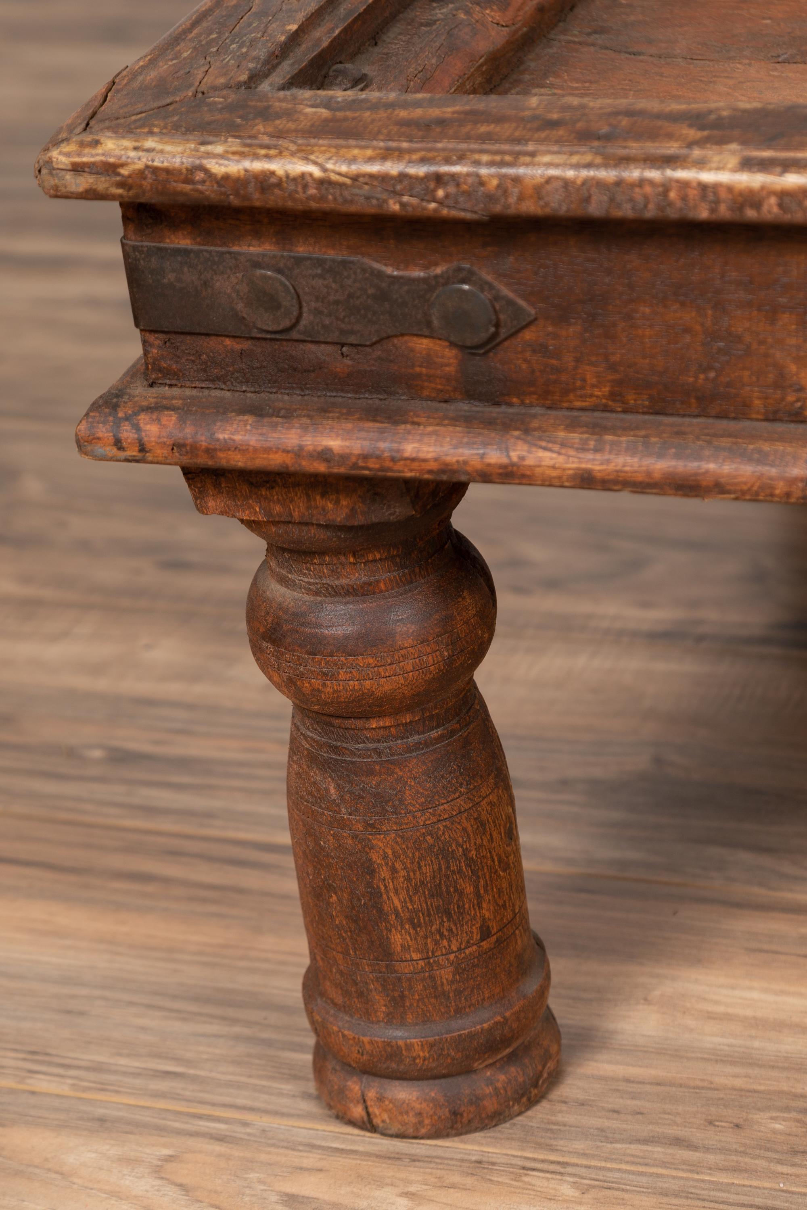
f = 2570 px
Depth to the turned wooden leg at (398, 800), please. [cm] Approximately 95.5 centimetres.
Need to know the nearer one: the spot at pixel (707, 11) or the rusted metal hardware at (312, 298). Should be the rusted metal hardware at (312, 298).
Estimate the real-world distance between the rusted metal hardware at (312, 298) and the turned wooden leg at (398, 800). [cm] They're about 20.5 centimetres apart.
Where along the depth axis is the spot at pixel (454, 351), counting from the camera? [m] It's 0.848 metres away.
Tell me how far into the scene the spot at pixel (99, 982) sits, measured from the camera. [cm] Depth: 113.2 centimetres.
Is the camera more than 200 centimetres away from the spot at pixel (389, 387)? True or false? False.
